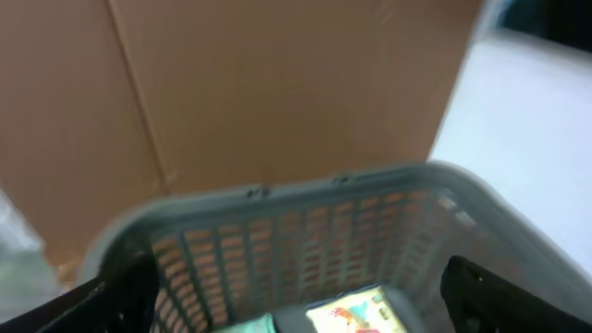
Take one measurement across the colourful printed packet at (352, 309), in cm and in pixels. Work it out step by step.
Physical size ~ 13.3 cm
Edge pixels: (307, 309), (392, 309)
Size in pixels = 392 - 307 = 85 px
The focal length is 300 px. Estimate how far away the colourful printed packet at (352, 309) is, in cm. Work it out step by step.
Depth = focal length * physical size / size in pixels = 300 * 13.3 / 85 = 46.9 cm
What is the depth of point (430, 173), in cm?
39.1
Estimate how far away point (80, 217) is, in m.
0.48
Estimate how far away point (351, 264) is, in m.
0.47
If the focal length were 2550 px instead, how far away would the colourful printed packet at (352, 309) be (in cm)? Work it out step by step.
Depth = focal length * physical size / size in pixels = 2550 * 13.3 / 85 = 399.0 cm
